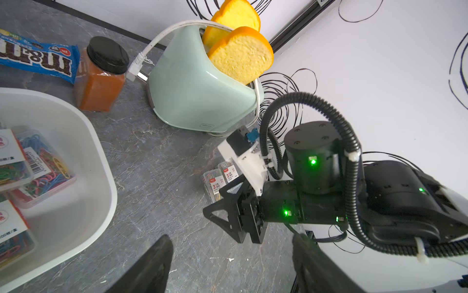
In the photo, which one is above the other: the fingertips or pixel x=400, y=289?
the fingertips
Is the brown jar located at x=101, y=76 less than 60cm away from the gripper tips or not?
yes
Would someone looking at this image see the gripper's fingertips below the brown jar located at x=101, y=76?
yes
